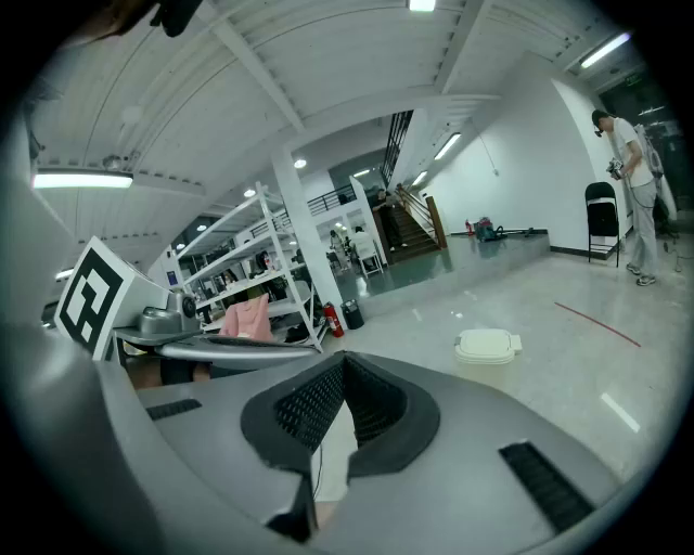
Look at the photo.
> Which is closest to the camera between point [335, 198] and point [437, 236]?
point [437, 236]
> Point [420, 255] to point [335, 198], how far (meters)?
5.45 m
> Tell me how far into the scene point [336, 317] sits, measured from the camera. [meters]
1.93 m
